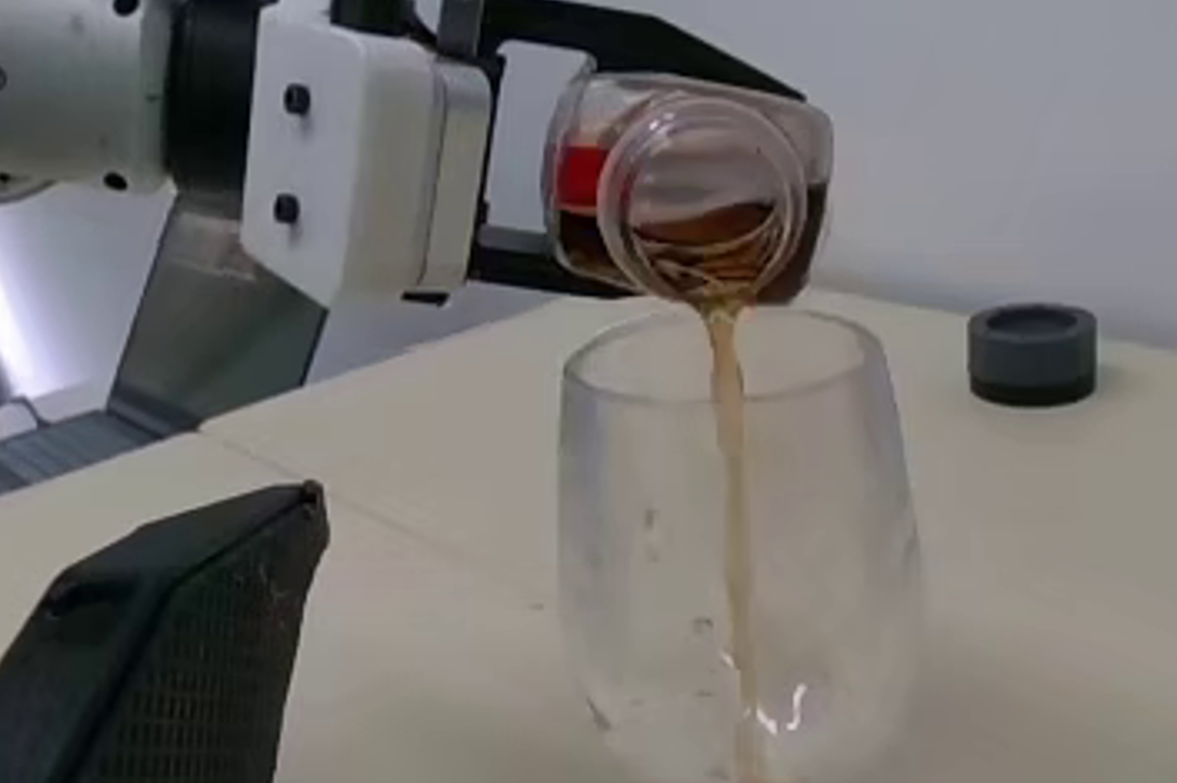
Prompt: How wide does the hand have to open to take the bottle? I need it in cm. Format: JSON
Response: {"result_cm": 5.2}

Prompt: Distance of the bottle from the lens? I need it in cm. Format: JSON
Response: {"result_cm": 23.4}

